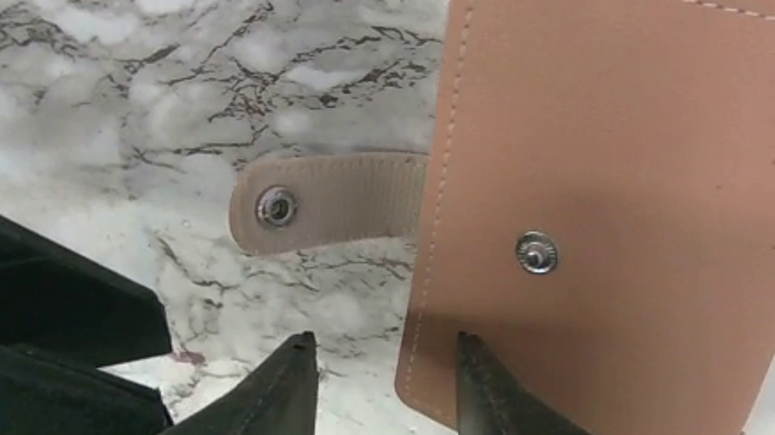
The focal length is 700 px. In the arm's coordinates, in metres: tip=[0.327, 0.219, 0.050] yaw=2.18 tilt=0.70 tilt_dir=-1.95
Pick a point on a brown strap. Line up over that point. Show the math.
Brown strap: pixel (306, 202)
Where the gripper would land: (393, 345)
Error right in the image ≈ -0.022 m
Error up in the image ≈ 0.029 m
Image right, in the arm's axes = (cos(yaw), sin(yaw)) = (cos(2.18), sin(2.18)) = (-0.572, 0.820)
Image up, in the arm's axes = (-sin(yaw), cos(yaw)) = (-0.820, -0.572)
Move = error right × image right + error up × image up = -0.022 × (-0.572, 0.820) + 0.029 × (-0.820, -0.572) = (-0.011, -0.035) m
New position = tip + move = (0.327, 0.219) + (-0.011, -0.035) = (0.316, 0.184) m
Length of the move = √((-0.011)² + (-0.035)²) = 0.037 m
Lined up already (within 0.02 m)? 0.037 ≥ 0.02, so no
